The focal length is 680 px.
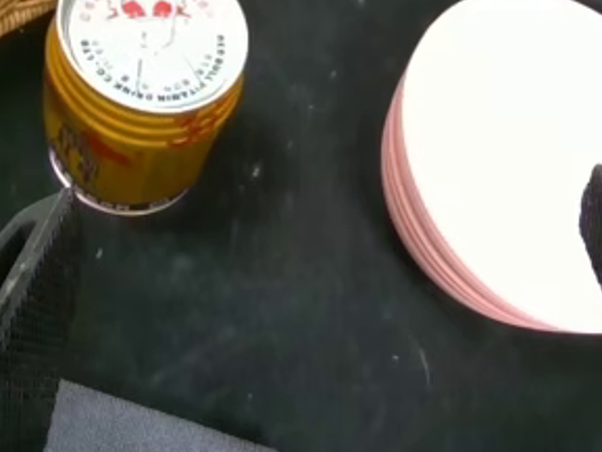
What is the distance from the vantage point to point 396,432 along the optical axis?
285 millimetres

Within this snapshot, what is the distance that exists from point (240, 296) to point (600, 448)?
0.183 metres

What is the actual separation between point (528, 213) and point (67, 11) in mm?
182

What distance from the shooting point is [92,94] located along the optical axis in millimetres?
200

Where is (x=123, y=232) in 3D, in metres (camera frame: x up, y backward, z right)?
(-0.002, -0.273, -0.073)

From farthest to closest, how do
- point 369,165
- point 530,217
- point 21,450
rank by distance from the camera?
1. point 369,165
2. point 530,217
3. point 21,450

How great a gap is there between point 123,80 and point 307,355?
0.459ft

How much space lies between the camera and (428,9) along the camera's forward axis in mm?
361

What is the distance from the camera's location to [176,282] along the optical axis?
275 mm

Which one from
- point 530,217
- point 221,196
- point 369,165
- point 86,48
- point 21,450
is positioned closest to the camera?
point 21,450

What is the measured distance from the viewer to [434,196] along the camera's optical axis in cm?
25.4

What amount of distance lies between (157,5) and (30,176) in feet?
0.338

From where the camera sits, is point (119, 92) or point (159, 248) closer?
point (119, 92)

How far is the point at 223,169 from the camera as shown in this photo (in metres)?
0.296

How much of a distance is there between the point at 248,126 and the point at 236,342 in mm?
98

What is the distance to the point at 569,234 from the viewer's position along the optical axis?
26.8 centimetres

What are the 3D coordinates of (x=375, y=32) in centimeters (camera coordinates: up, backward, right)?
(9.9, -34.5, 3.8)

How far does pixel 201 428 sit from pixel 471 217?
5.01 inches

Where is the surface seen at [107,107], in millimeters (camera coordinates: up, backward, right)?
(36, -202, -59)

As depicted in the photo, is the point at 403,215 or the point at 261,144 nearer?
the point at 403,215

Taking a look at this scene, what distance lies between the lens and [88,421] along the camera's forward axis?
0.230m

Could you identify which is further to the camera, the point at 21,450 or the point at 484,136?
the point at 484,136

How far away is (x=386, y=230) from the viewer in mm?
314
